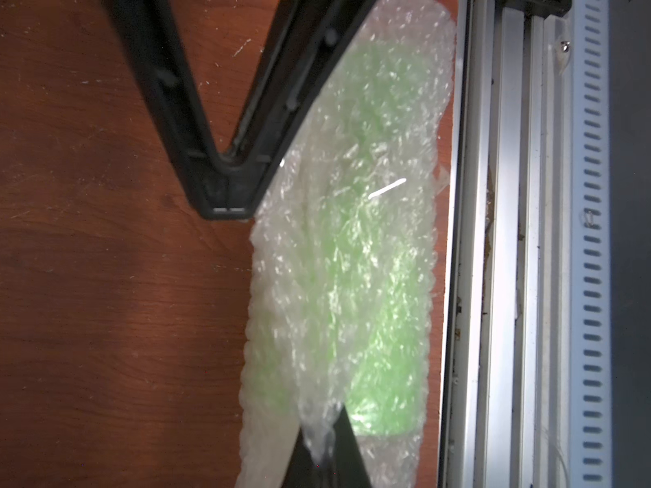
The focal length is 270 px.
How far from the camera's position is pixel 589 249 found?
228 mm

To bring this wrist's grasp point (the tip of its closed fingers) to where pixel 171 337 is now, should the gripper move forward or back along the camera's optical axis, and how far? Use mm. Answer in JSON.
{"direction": "forward", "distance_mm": 77}

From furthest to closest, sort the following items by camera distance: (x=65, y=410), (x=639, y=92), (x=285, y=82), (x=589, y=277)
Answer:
(x=639, y=92), (x=589, y=277), (x=65, y=410), (x=285, y=82)

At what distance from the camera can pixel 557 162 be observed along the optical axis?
23.3cm

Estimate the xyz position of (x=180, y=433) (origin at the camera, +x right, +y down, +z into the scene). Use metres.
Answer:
(-0.088, 0.108, 0.166)

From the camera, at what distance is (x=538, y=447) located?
0.665 feet

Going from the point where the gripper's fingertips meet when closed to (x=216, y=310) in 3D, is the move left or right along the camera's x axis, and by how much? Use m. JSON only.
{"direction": "left", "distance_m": 0.071}

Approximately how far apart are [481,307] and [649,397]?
0.164 metres

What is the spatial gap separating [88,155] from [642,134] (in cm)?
45.1

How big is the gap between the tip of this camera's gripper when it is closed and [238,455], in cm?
11.8

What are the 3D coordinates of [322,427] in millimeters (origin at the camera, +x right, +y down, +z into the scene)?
(-1, 49, 76)

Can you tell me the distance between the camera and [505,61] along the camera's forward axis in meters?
0.240

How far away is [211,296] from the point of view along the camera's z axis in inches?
6.97

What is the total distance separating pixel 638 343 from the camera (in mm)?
225

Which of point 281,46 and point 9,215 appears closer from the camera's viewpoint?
point 281,46

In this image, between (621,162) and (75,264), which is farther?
(621,162)

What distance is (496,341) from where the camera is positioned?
0.687ft

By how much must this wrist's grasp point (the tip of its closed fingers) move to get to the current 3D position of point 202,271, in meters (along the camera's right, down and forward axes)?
(-0.081, -0.035, 0.084)

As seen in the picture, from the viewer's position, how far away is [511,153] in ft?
0.754

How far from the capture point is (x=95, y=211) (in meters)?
0.172

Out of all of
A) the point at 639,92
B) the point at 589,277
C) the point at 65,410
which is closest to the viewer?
the point at 65,410

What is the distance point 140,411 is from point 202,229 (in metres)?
0.109

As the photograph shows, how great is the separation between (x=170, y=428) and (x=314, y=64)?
0.199 metres

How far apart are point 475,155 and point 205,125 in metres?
0.226

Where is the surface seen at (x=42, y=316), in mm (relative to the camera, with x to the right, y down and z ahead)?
(-167, 40, 161)

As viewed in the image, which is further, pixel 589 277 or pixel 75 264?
pixel 589 277

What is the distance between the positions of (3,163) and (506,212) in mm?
348
